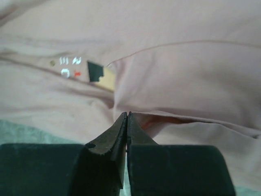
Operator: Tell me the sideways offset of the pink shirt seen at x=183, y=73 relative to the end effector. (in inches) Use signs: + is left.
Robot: -2.3
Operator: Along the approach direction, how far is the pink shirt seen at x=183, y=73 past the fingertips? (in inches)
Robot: 1.8
